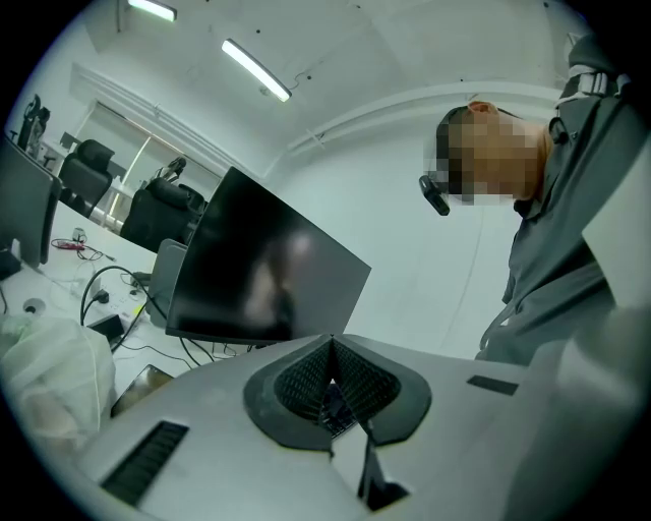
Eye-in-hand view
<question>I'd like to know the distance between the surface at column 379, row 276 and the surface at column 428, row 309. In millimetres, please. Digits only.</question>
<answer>395</answer>
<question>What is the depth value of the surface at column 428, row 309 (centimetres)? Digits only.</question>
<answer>78.3</answer>
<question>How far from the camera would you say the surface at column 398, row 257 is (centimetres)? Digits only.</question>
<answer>102.2</answer>
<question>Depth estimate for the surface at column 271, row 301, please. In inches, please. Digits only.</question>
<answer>14.3</answer>
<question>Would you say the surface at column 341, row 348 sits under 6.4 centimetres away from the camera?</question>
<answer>No.</answer>
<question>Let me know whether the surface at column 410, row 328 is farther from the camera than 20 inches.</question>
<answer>Yes.</answer>
